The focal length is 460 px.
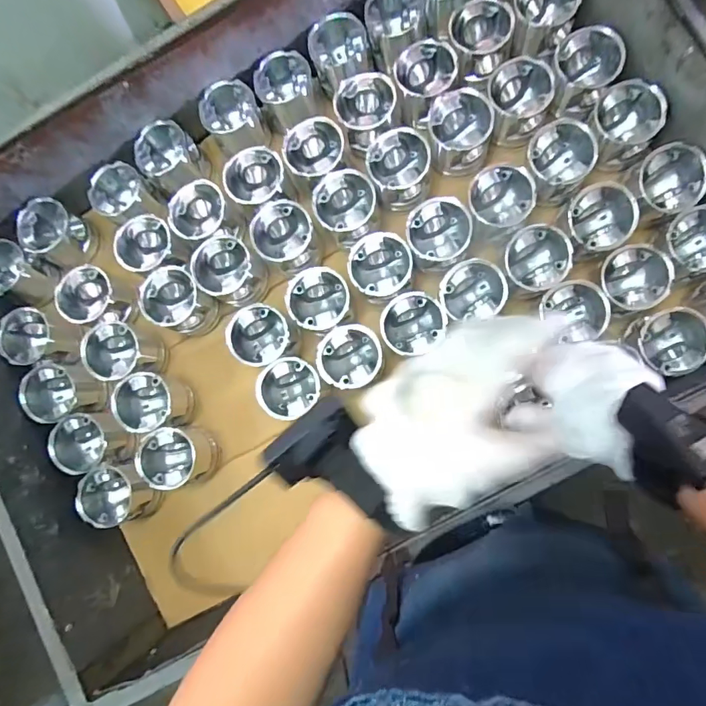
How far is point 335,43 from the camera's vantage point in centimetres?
78.1

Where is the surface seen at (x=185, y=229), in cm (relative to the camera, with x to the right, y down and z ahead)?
(-26.9, -19.5, 76.3)

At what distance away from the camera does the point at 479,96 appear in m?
0.669

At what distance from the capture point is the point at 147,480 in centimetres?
69.2

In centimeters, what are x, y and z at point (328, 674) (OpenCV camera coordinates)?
(-1.4, 18.6, 25.2)

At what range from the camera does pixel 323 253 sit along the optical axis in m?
0.758

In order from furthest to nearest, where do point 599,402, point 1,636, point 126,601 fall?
point 1,636 > point 126,601 > point 599,402

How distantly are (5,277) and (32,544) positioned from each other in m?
0.451

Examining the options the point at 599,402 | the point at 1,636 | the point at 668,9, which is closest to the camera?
the point at 599,402

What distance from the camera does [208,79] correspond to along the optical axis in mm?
743

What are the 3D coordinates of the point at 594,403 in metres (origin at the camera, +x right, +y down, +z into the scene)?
(0.190, 0.040, 0.349)

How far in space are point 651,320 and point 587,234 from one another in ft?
0.514

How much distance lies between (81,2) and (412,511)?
1.543m

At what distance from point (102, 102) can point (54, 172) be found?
0.166 m

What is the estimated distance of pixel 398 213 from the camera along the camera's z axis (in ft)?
2.464

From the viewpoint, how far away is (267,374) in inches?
27.09

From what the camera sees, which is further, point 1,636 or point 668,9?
point 1,636

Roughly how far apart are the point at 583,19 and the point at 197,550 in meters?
1.084

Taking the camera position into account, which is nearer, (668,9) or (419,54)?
(668,9)

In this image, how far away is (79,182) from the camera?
0.802m

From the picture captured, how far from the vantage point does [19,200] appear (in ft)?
2.650

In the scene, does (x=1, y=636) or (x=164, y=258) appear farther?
(x=1, y=636)

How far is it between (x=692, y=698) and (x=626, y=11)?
81.9 centimetres
